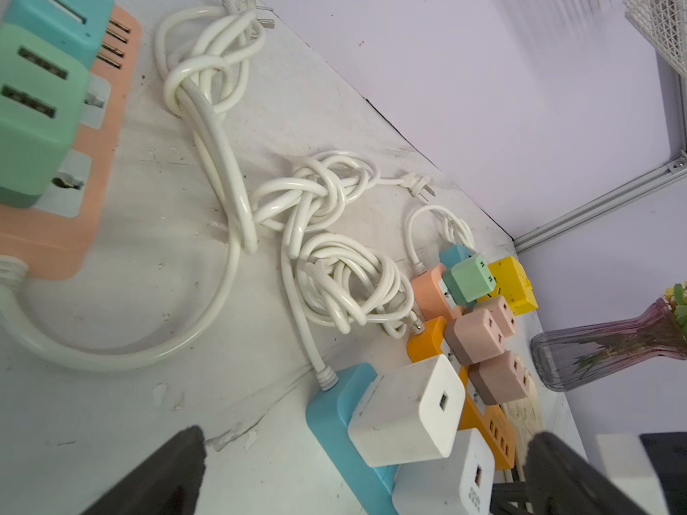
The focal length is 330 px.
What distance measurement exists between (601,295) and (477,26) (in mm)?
601

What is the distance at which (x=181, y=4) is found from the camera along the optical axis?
30.6 centimetres

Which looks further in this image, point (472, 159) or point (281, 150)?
point (472, 159)

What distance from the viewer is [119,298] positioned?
0.596 feet

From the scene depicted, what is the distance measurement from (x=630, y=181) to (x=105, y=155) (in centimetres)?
93.0

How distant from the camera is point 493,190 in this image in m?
0.691

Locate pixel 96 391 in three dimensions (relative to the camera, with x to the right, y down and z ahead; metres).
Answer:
(-0.111, 0.057, 0.160)

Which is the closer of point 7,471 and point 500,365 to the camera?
point 7,471

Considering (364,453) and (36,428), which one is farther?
(364,453)

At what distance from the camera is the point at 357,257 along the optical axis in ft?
0.952

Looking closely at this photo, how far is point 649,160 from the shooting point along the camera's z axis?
0.649 m

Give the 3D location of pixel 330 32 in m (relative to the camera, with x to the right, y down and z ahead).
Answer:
(-0.015, -0.268, 0.430)

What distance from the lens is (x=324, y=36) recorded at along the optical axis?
435 mm

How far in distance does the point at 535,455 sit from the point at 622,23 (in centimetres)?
59.4

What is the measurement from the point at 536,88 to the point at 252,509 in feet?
1.990

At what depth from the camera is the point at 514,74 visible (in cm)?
48.1

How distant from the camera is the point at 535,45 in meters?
0.448

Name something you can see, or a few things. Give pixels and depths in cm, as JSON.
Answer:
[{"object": "blue strip", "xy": [334, 433], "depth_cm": 21.1}]
